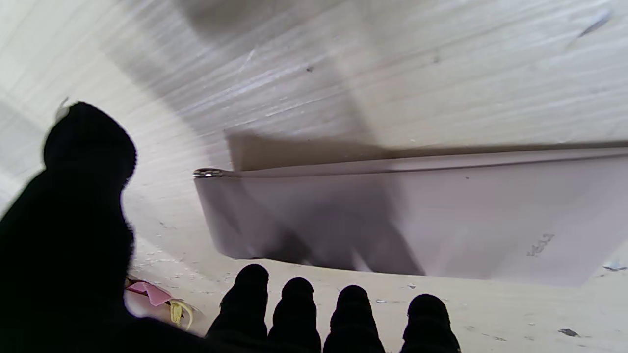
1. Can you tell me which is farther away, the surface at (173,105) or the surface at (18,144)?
The surface at (18,144)
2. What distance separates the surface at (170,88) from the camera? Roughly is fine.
Around 12 cm
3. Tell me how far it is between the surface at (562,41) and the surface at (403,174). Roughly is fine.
Around 6 cm
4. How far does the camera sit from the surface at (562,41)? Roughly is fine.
Around 7 cm
